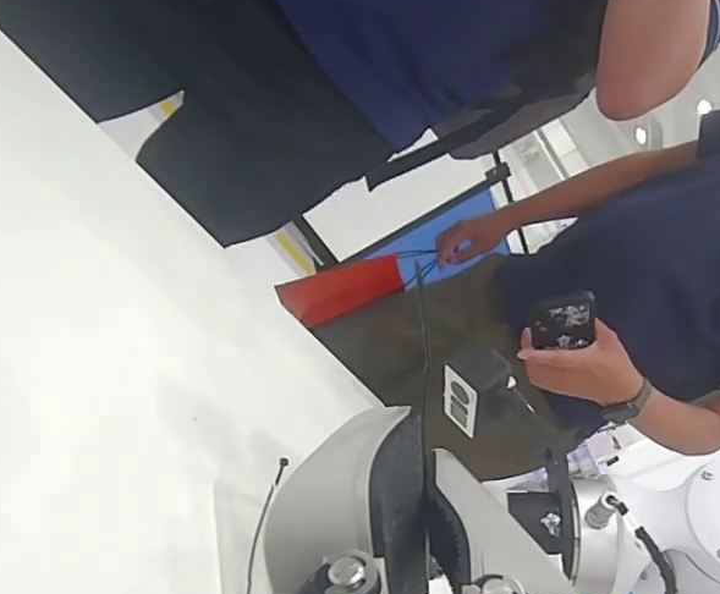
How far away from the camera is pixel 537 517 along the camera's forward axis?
279 mm

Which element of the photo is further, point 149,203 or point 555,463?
point 149,203

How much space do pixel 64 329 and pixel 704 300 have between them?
2.292 ft

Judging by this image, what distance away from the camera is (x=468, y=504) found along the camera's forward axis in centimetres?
10.6

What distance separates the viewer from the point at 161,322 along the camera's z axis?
40.5 cm

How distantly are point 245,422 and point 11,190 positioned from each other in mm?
206

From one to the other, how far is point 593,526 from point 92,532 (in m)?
0.248

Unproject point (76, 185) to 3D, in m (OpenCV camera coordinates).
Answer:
(-0.176, -0.067, 0.395)

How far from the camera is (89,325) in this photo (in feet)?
1.101

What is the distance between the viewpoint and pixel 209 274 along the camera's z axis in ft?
1.674

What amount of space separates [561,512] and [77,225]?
0.329m

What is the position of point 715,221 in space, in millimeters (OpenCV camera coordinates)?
(435, -95, 695)

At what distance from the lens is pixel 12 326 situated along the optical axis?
28.5cm

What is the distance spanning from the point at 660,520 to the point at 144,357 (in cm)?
31.5

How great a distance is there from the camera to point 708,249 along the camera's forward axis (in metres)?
0.694

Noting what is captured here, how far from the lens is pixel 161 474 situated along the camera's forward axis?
32.4cm

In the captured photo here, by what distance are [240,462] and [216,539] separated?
0.251 ft

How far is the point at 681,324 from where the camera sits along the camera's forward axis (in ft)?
2.322

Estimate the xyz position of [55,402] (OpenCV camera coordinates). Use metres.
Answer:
(-0.148, 0.051, 0.284)
